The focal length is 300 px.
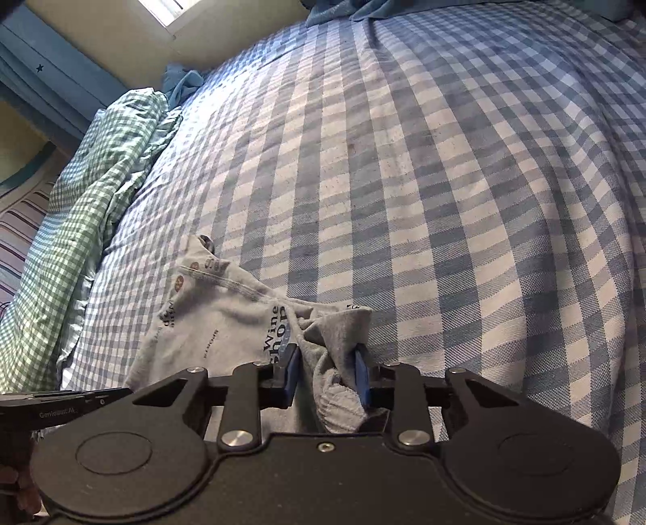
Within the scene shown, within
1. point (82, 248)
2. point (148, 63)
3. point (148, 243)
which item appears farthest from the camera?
point (148, 63)

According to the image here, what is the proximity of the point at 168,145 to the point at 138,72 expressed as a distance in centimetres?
65.7

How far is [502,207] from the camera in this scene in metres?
0.20

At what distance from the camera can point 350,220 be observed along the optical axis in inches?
10.49

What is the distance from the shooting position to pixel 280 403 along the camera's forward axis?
0.10m

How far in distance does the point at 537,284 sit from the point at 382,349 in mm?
114

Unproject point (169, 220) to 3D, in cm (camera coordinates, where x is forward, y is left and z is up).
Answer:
(44.6, 26.0, 9.7)

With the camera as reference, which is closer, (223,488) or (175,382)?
(223,488)

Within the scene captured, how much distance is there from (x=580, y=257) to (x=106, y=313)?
0.65 m

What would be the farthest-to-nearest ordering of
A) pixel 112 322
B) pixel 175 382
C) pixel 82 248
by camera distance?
pixel 82 248 > pixel 112 322 > pixel 175 382

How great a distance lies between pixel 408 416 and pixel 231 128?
0.56 metres

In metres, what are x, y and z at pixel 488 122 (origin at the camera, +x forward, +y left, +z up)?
(0.240, -0.161, 0.156)

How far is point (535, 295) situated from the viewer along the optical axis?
0.15 metres

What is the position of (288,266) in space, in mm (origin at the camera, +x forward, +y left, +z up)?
(274, 34, 11)

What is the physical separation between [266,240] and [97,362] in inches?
15.37

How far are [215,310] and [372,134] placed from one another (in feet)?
0.80

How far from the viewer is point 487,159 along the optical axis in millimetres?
225

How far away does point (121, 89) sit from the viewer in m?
0.88

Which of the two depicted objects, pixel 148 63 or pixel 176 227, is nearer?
pixel 176 227

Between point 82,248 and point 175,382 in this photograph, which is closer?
point 175,382

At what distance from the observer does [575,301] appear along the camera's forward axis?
148 mm

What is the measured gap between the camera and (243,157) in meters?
0.41

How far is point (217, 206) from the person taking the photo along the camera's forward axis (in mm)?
382
